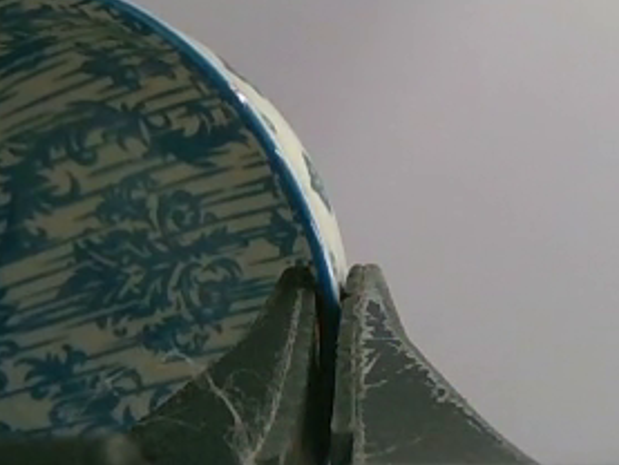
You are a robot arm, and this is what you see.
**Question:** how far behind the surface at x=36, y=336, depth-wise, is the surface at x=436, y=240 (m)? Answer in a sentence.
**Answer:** The additional distance from the camera to the surface at x=436, y=240, beyond the surface at x=36, y=336, is 0.36 metres.

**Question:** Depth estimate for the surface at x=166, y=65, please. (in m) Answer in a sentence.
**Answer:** Along the camera's viewing axis, the surface at x=166, y=65 is 0.16 metres out.

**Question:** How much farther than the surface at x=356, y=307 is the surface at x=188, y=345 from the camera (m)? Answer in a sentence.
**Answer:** The depth of the surface at x=188, y=345 exceeds that of the surface at x=356, y=307 by 0.05 metres.

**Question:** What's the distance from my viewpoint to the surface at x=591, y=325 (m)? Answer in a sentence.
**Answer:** The distance between the camera and the surface at x=591, y=325 comes out to 0.52 metres.

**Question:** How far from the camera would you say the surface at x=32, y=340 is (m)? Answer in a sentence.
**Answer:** The camera sees the surface at x=32, y=340 at a depth of 0.18 metres.

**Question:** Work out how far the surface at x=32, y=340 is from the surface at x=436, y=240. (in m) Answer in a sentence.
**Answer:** The distance from the surface at x=32, y=340 to the surface at x=436, y=240 is 0.38 metres.

